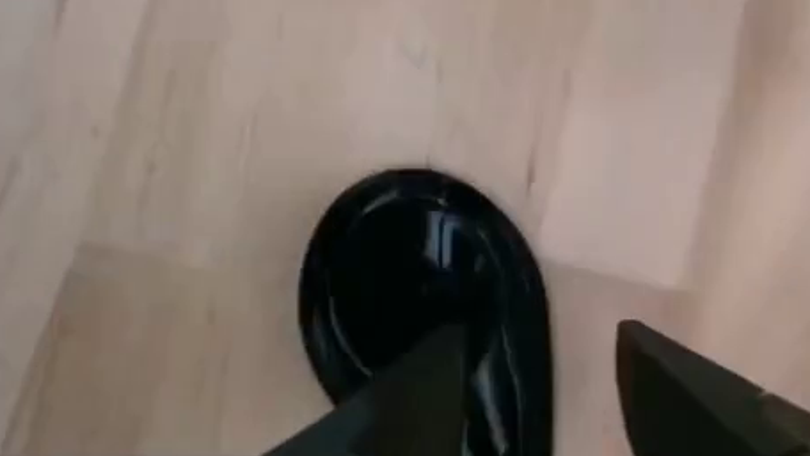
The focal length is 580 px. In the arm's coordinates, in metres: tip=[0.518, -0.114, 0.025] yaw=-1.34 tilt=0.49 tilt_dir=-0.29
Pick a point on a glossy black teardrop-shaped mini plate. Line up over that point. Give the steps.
Glossy black teardrop-shaped mini plate: at (423, 290)
Where the gripper would land: (534, 349)
Offset right in the picture ≈ -0.022 m
Offset up in the picture ≈ 0.012 m
Picture right, in the arm's axes = (cos(yaw), sin(yaw)) = (cos(-1.34), sin(-1.34)) = (0.229, -0.973)
Picture up, in the arm's axes = (-sin(yaw), cos(yaw)) = (0.973, 0.229)
Move = offset right × picture right + offset up × picture up = -0.022 × (0.229, -0.973) + 0.012 × (0.973, 0.229) = (0.007, 0.024) m
New position = tip + move = (0.518, -0.114) + (0.007, 0.024) = (0.525, -0.090) m
Distance to move = √(0.007² + 0.024²) = 0.025 m
Lined up to begin with (within 0.02 m)? 0.025 ≥ 0.02, so no
